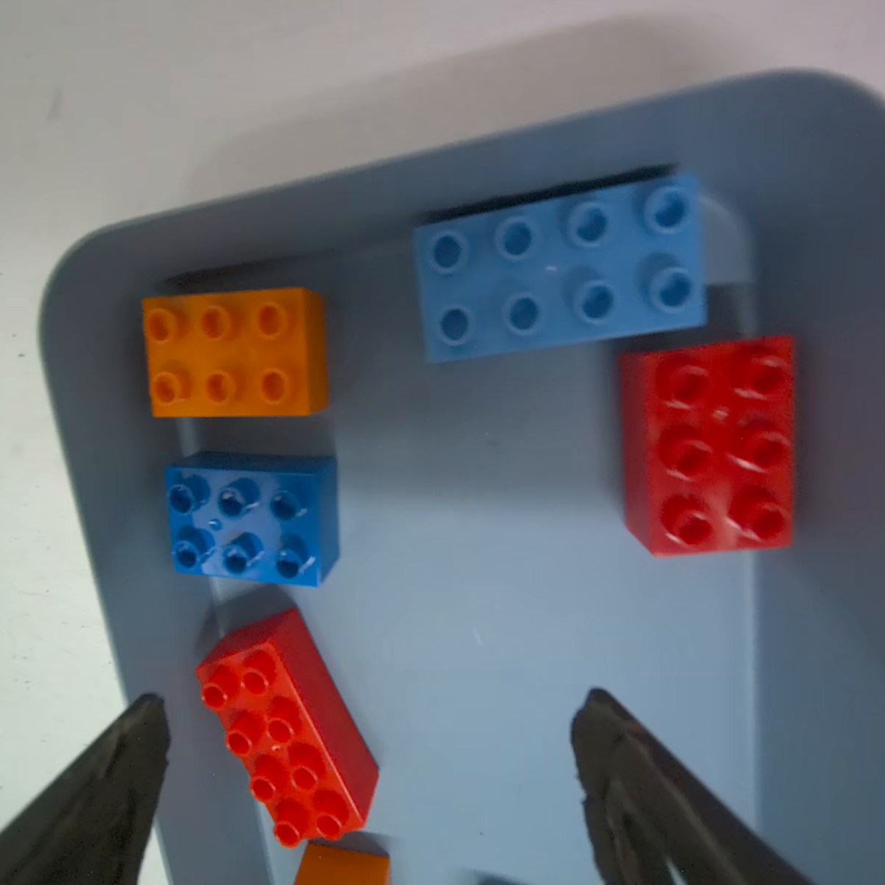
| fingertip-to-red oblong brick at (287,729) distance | 75mm |
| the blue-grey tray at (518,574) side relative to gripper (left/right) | Right |
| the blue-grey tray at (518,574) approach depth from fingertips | 57mm |
